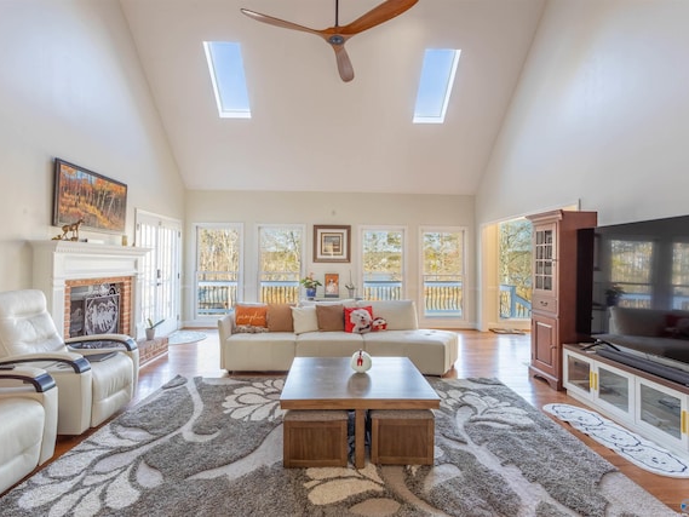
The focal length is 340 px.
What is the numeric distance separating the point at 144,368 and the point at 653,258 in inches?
203

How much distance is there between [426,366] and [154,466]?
2.73 m

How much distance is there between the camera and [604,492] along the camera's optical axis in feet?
6.45

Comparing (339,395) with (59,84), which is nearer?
(339,395)

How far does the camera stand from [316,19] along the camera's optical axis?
4467 millimetres

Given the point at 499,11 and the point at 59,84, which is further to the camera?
the point at 499,11

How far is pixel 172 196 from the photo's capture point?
20.3 ft

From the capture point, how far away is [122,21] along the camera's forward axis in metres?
4.51

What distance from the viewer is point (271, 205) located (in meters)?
6.81

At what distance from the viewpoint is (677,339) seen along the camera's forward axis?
246 cm

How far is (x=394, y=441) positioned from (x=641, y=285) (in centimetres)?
233

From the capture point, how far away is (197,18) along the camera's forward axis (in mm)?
4474

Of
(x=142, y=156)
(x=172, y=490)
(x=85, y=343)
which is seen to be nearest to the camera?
(x=172, y=490)

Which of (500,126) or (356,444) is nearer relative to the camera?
(356,444)

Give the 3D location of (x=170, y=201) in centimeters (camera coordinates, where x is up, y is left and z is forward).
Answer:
(101, 310, 610)

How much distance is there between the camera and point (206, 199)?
6.77 metres

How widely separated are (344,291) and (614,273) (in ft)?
14.7

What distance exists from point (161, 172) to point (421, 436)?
18.5 ft

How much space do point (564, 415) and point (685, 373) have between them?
91 centimetres

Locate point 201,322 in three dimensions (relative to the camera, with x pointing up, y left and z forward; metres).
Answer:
(-1.26, 2.81, 6.76)

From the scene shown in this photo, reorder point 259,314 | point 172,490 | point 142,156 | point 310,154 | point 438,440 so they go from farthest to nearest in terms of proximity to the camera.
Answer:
point 310,154 > point 142,156 > point 259,314 > point 438,440 > point 172,490

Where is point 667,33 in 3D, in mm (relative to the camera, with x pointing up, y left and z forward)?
(1813, -2602, 2787)

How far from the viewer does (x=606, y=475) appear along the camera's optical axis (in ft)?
6.95
